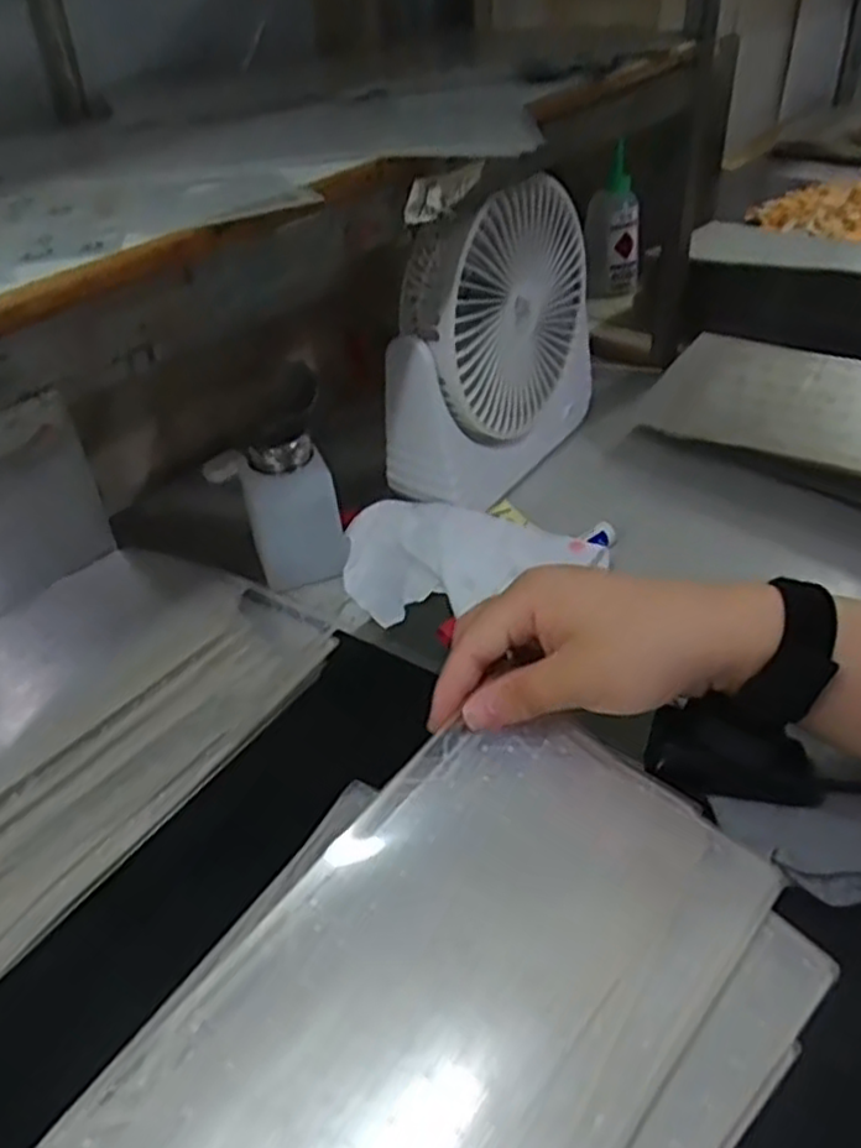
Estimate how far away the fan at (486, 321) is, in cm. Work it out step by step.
Edge pixels: (488, 197), (486, 511)
Actual size ≈ 21.3 cm
Apparent size = √((488 − 486)² + (511 − 197)²) = 314 px
Focal length ≈ 840 px
Depth = focal length × actual size / apparent size = 840 × 21.3 / 314 = 57.0 cm
